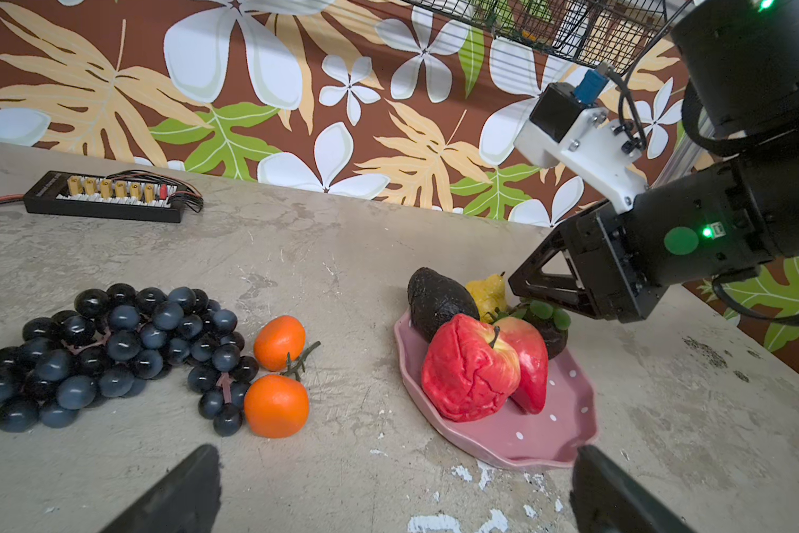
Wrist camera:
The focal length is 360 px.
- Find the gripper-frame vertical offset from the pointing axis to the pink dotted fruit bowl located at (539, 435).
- down 16.6 cm
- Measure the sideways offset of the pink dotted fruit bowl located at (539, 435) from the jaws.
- right 12.3 cm
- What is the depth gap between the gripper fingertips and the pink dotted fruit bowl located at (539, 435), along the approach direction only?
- 14.6 cm
